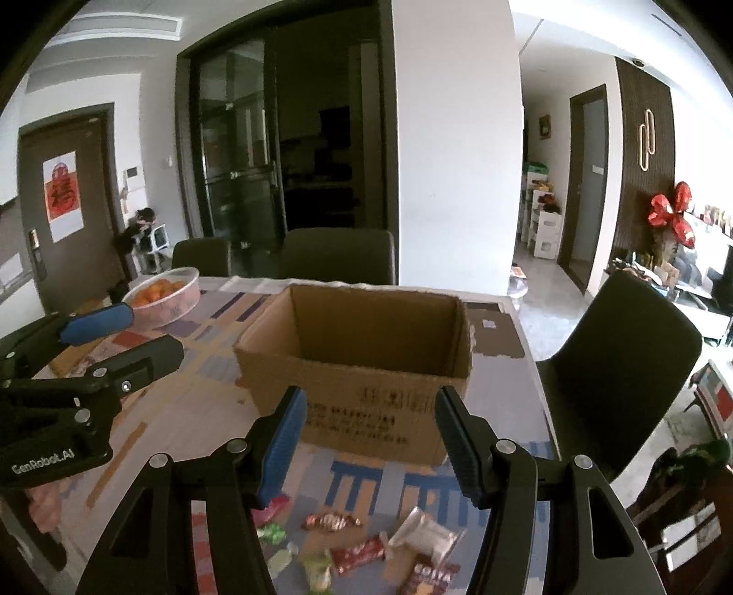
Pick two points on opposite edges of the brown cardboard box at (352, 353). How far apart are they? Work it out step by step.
True span ≈ 20.3 cm
Edges: (338, 449), (362, 289)
Apparent span = √((362 - 338)² + (449 - 289)²) = 162 px
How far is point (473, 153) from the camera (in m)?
1.11
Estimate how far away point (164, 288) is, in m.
0.65
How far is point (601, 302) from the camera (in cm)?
56.6
